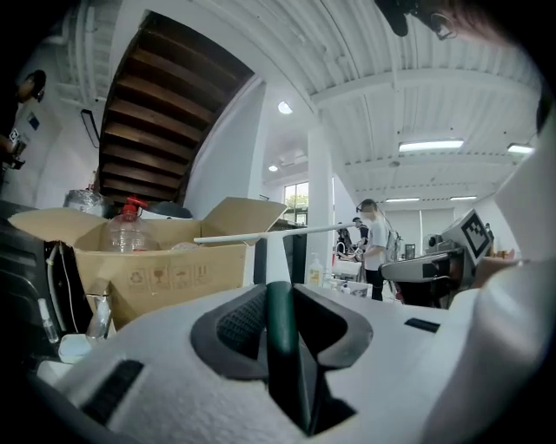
(1) Is point (x=213, y=219) at a shallower depth than the green handle at (x=280, y=321)? Reply YES or NO.
Solution: NO
(2) Is point (x=282, y=228) at a shallower depth than point (x=299, y=243)? Reply YES or NO.
Solution: YES
(3) Is point (x=366, y=124) at a shallower depth than point (x=272, y=227)? Reply YES or NO.
Solution: NO
(4) Is point (x=337, y=301) at a shallower depth than point (x=241, y=172)? Reply YES or NO.
Solution: YES
(5) So how far is the green handle at (x=280, y=321) from point (x=299, y=243) (inches)?
Solution: 60 in
(6) Using depth, how far is point (x=282, y=228) from point (x=241, y=172) (inches)?
Solution: 24 in
